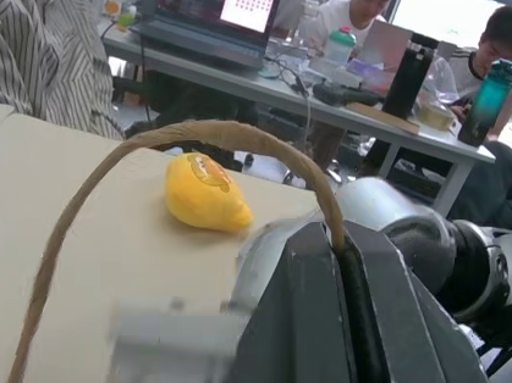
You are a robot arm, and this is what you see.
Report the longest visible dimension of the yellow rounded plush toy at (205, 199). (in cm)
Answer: 10.2 centimeters end to end.
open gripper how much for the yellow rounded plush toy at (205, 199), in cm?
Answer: About 6.6 centimeters, judging by the image.
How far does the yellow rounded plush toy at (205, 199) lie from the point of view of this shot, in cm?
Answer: Its depth is about 49.1 centimeters.
